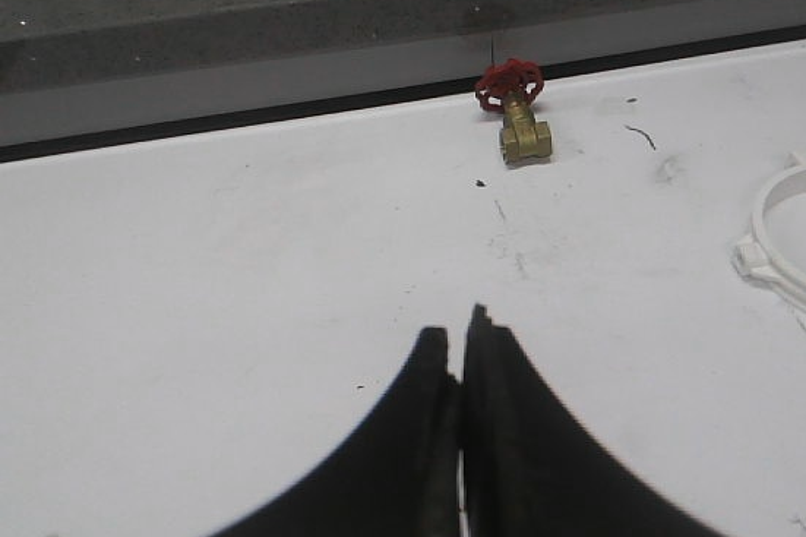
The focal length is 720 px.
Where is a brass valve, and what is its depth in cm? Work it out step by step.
Position in the image: (515, 82)
Edges: (505, 63), (521, 159)
Apparent size = √((521 − 505)² + (159 − 63)²) = 97 px
True size ≈ 7.2 cm
Depth = focal length × true size ÷ apparent size = 720 × 7.2 ÷ 97 = 53.4 cm
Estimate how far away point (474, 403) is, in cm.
11.1
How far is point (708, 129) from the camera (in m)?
0.519
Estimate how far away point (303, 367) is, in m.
0.390
